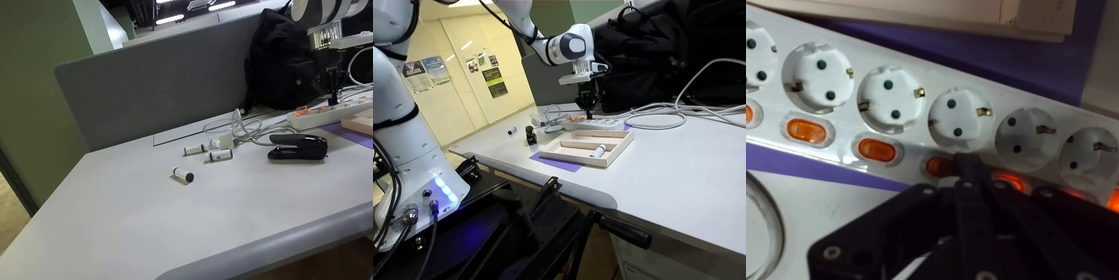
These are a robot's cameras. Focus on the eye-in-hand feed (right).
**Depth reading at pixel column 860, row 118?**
Approximately 0.161 m

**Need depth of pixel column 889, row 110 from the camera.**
Approximately 0.179 m

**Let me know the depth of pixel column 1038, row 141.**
Approximately 0.193 m

